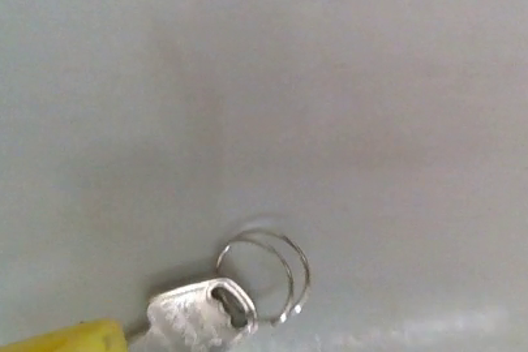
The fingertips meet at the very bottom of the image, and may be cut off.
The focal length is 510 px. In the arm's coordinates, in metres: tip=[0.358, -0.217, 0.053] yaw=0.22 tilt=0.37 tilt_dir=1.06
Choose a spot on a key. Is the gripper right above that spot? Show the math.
Key: at (196, 320)
Going straight down, the gripper lands at: (315, 274)
Gap right in the picture: about -0.030 m
Gap up in the picture: about -0.009 m
Picture right, in the arm's axes = (cos(yaw), sin(yaw)) = (cos(0.22), sin(0.22)) = (0.976, 0.218)
Picture up, in the arm's axes = (-sin(yaw), cos(yaw)) = (-0.218, 0.976)
Move = gap right * picture right + gap up * picture up = -0.030 * (0.976, 0.218) + (-0.009) * (-0.218, 0.976) = (-0.027, -0.015) m
New position = tip + move = (0.358, -0.217) + (-0.027, -0.015) = (0.331, -0.232) m
Distance to move = sqrt((-0.027)^2 + (-0.015)^2) = 0.031 m
Lined up (within 0.02 m)? 0.031 >= 0.02, so no
